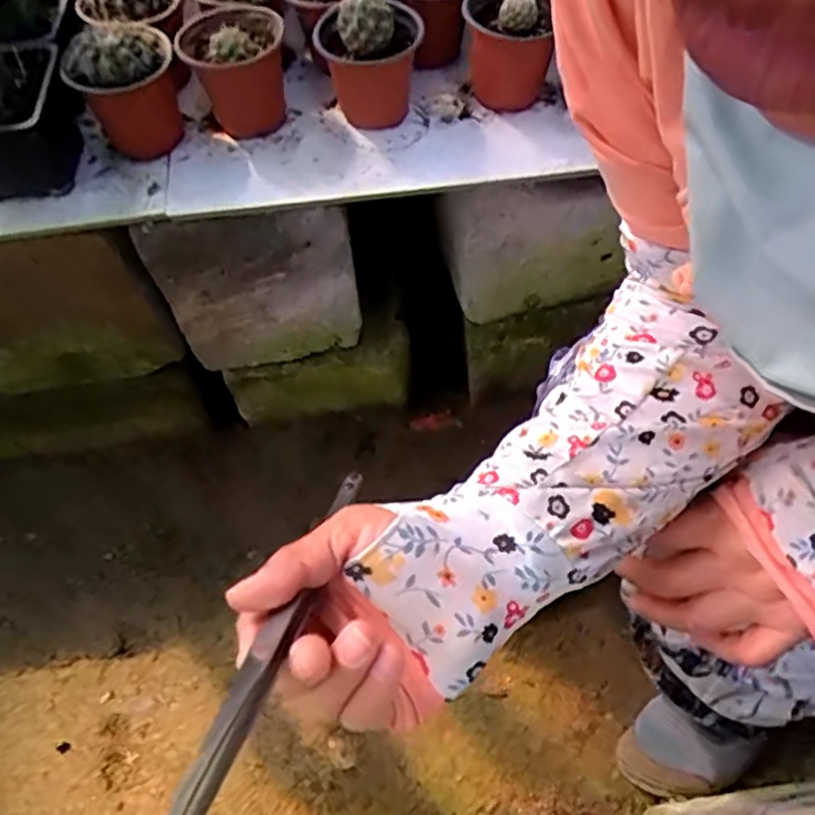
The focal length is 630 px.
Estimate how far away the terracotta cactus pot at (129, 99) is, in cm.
55.9
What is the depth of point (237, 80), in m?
0.55
